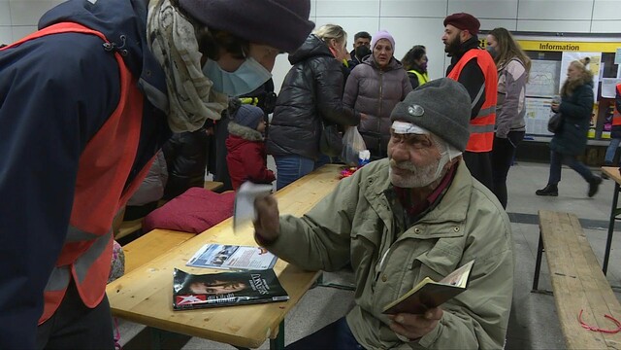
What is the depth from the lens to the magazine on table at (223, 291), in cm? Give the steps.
Edges: (172, 290), (286, 291)
True size across the line of sight ≈ 38.4 cm
Apparent size = √((286 − 172)² + (291 − 290)²) = 114 px
Focal length ≈ 490 px
Distance = focal length × true size / apparent size = 490 × 38.4 / 114 = 165.1 cm
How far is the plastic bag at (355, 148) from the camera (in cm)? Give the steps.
Edges: (355, 126), (352, 166)
True size across the line of sight ≈ 31.6 cm
Apparent size = √((355 − 352)² + (166 − 126)²) = 40 px
Distance = focal length × true size / apparent size = 490 × 31.6 / 40 = 387.1 cm
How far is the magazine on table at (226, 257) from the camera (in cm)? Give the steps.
Edges: (192, 255), (276, 261)
True size across the line of sight ≈ 33.6 cm
Apparent size = √((276 − 192)² + (261 − 255)²) = 84 px
Distance = focal length × true size / apparent size = 490 × 33.6 / 84 = 196.0 cm
